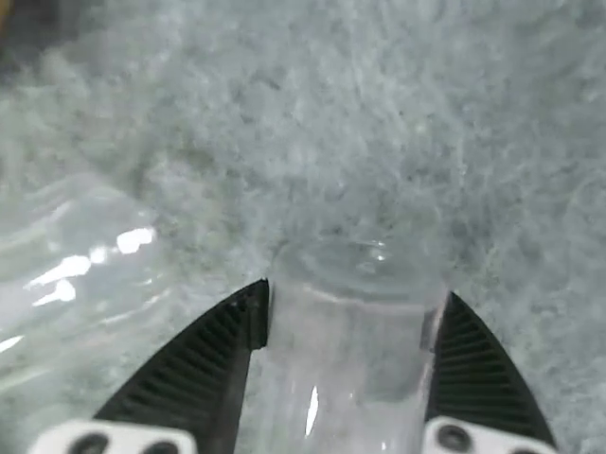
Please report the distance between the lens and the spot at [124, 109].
Roughly 11.6 centimeters.
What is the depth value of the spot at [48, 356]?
Roughly 13.3 centimeters.
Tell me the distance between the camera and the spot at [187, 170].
Roughly 12.1 centimeters.
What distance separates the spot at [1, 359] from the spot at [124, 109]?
Roughly 8.8 centimeters.
